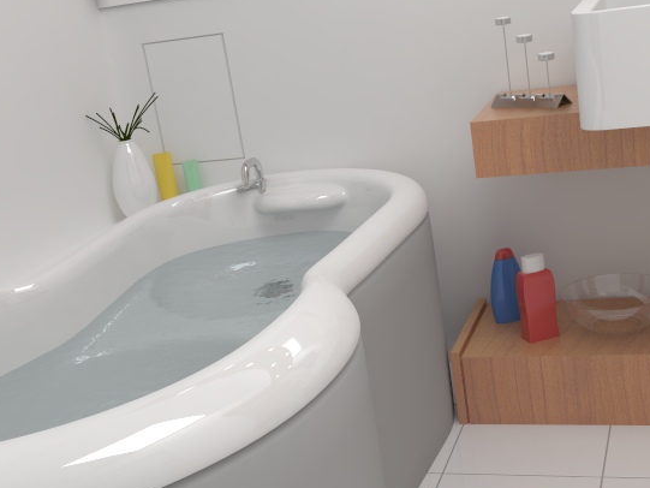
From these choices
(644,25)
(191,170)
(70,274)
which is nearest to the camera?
(644,25)

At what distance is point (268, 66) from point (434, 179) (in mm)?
517

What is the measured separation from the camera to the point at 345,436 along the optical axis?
140 centimetres

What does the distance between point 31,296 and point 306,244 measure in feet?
2.41

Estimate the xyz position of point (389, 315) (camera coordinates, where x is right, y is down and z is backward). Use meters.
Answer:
(0.13, 0.14, -2.11)

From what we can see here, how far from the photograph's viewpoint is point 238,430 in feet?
4.00

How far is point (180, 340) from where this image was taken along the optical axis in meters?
2.06

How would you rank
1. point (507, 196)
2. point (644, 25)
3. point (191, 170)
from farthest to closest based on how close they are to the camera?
point (191, 170), point (507, 196), point (644, 25)

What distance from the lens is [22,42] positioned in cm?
252

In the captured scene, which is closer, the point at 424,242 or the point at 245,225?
the point at 424,242

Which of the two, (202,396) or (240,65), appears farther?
(240,65)

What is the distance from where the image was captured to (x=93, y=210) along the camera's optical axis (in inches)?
109

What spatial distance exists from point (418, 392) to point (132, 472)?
1181 mm

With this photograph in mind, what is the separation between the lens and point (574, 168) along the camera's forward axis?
7.30 ft

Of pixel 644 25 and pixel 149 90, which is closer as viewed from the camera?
pixel 644 25

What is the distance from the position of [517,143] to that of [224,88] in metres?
0.90

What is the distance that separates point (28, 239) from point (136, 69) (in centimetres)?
62

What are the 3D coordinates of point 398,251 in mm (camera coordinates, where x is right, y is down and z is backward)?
(149, 16, -2175)

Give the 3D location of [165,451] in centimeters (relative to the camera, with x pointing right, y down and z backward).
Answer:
(-18, 23, -117)

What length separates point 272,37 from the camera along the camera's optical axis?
8.94 feet

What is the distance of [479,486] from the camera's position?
7.24 feet

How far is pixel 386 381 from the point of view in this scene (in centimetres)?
208

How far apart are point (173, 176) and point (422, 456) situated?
3.59ft
